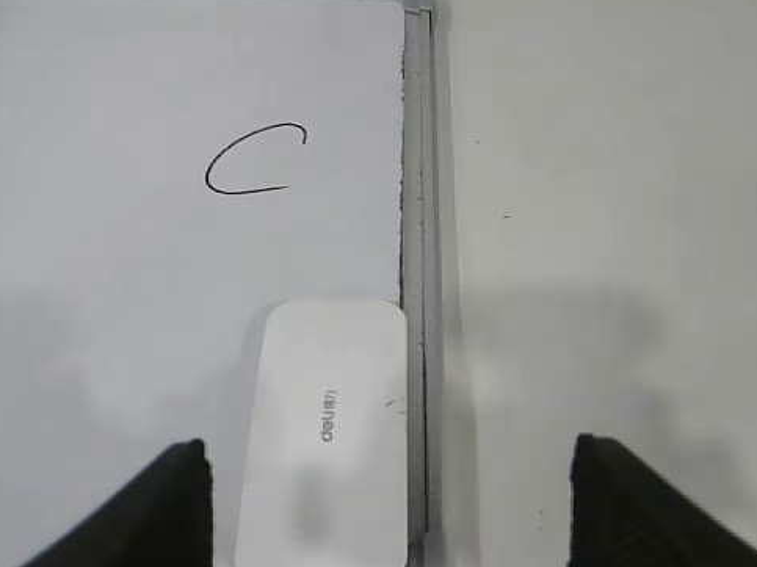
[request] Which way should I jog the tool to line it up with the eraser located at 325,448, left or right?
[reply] Left.
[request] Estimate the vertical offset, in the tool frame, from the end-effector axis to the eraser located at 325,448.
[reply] Down 3.5 inches.
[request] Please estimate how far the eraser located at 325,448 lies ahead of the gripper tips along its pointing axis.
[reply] 5.7 inches.
